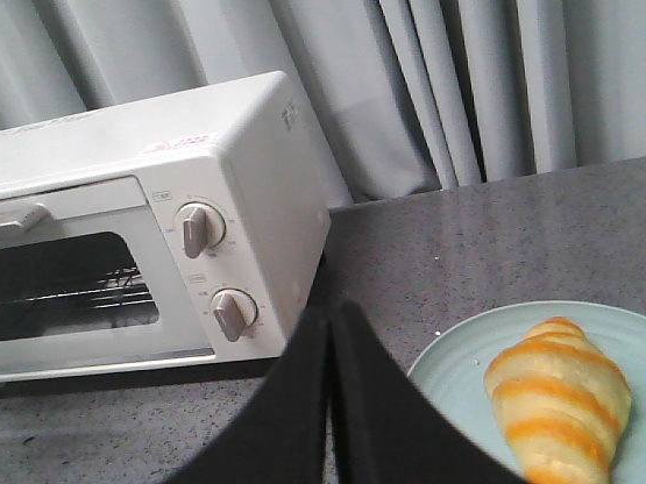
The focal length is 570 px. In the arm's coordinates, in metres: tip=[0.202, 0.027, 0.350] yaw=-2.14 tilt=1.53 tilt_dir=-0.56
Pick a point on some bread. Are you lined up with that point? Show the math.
Bread: at (560, 397)
Going straight down, the gripper lands: below the image
Offset right in the image ≈ 0.078 m
Offset up in the image ≈ 0.160 m
Image right, in the arm's axes = (cos(yaw), sin(yaw)) = (cos(-2.14), sin(-2.14)) = (-0.539, -0.842)
Image up, in the arm's axes = (-sin(yaw), cos(yaw)) = (0.842, -0.539)
Move = offset right × image right + offset up × image up = 0.078 × (-0.539, -0.842) + 0.160 × (0.842, -0.539) = (0.093, -0.152) m
Target = tip + move = (0.202, 0.027) + (0.093, -0.152) = (0.295, -0.125) m
Length of the move = √(0.093² + (-0.152)²) = 0.178 m
Lined up (within 0.02 m)? 0.178 ≥ 0.02, so no
